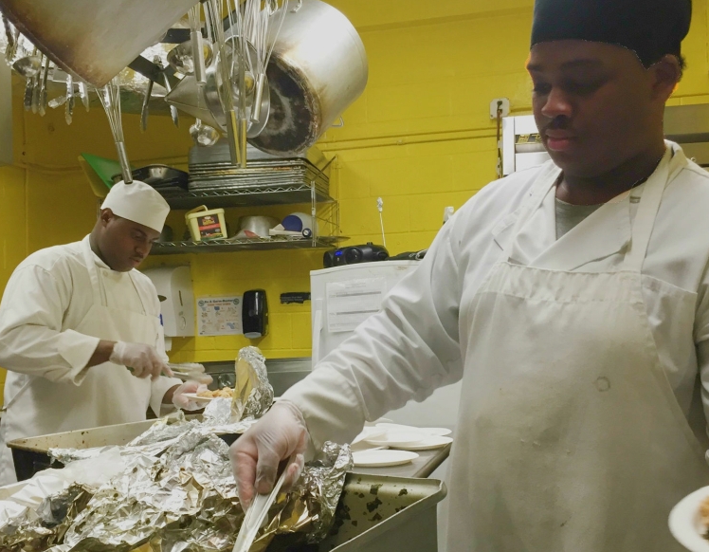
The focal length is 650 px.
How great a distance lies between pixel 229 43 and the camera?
1.40 meters

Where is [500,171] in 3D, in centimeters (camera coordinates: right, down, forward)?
(76, -54, 335)

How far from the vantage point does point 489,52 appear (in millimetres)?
3610

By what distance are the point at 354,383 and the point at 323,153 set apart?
2.78 meters

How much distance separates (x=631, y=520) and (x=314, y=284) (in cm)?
218

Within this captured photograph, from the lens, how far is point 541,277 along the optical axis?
1043mm

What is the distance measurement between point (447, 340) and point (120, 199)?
169cm

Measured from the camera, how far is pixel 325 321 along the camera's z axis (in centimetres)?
294

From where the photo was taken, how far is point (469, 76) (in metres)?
3.64

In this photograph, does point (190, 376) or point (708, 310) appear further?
point (190, 376)

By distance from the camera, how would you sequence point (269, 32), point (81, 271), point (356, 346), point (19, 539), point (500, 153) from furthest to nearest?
point (500, 153) > point (81, 271) > point (269, 32) > point (356, 346) > point (19, 539)

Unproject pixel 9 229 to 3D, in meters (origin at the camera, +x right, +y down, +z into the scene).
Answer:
(-2.06, -0.28, 4.03)

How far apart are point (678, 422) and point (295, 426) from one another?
565 mm

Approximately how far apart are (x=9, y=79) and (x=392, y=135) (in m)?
1.89

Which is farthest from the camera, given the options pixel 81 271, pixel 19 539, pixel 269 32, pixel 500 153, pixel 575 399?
pixel 500 153

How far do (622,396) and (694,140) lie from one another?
2203mm

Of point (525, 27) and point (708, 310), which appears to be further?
point (525, 27)

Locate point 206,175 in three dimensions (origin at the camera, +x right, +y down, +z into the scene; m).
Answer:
(-0.77, -0.52, 3.49)

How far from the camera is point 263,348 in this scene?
3.78 meters

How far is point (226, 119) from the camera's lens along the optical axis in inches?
51.8

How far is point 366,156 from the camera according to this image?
377 centimetres

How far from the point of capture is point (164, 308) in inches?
150

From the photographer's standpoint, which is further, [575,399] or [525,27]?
[525,27]
